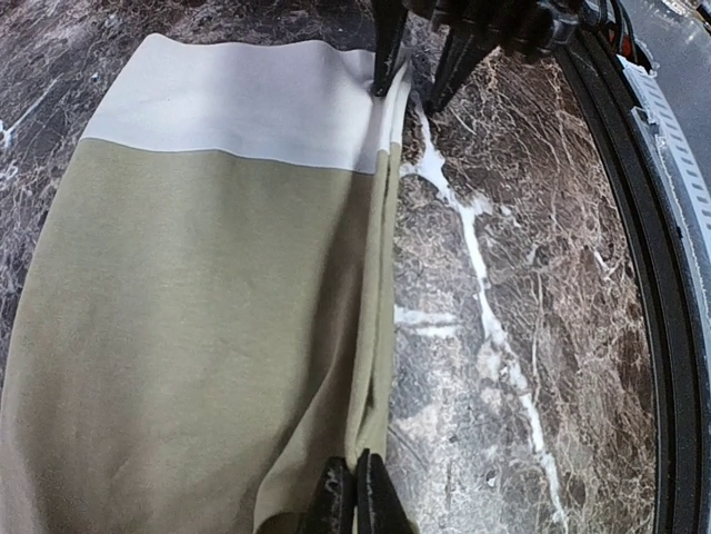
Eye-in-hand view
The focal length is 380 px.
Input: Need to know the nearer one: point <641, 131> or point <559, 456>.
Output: Point <559, 456>, it seems.
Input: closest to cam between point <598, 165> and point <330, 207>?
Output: Looks like point <330, 207>.
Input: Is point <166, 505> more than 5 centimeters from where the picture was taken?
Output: Yes.
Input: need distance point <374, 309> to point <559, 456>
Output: approx 9.8 centimeters
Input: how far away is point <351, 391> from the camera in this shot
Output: It's about 11.4 centimeters away.
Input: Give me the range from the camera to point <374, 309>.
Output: Estimated at 12.2 centimeters.
